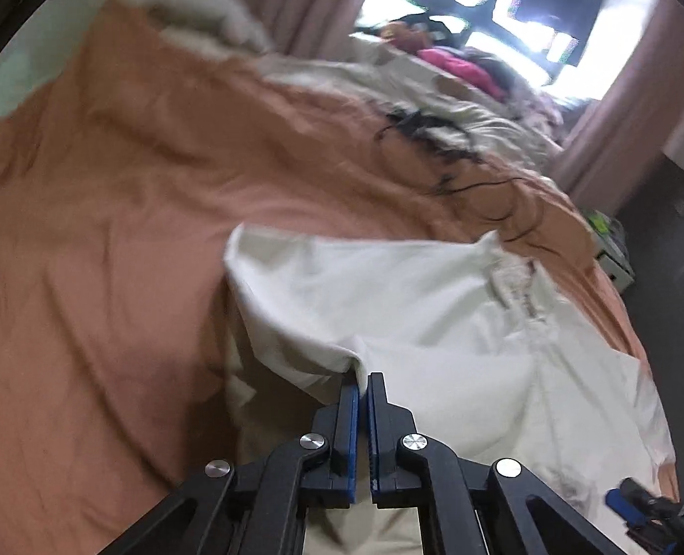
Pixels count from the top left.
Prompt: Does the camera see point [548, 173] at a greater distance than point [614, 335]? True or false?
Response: True

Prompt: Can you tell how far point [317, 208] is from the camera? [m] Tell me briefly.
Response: Around 0.404 meters.

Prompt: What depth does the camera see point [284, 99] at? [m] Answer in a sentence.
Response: I'd say 0.466 meters.

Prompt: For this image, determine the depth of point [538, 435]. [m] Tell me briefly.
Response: 0.252 meters or so.

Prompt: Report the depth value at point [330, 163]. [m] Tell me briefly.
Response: Roughly 0.442 meters.

